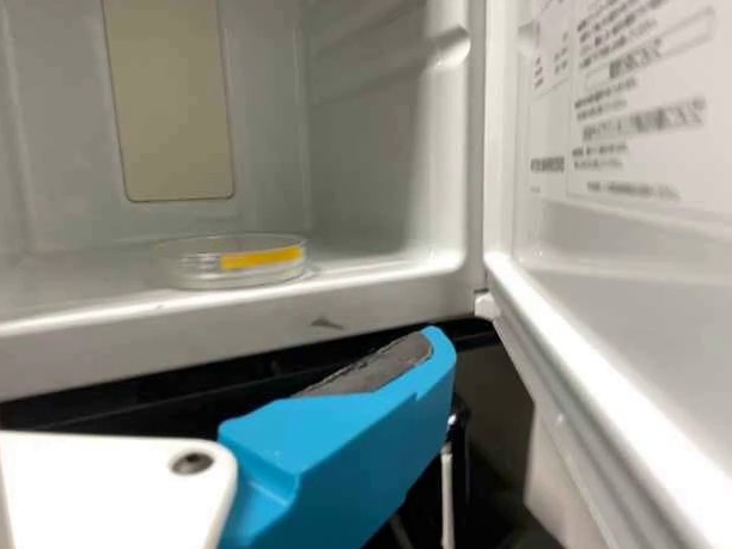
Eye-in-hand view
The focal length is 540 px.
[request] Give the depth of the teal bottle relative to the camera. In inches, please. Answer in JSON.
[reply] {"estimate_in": null}
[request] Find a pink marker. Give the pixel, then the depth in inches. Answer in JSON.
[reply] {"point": null, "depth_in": null}
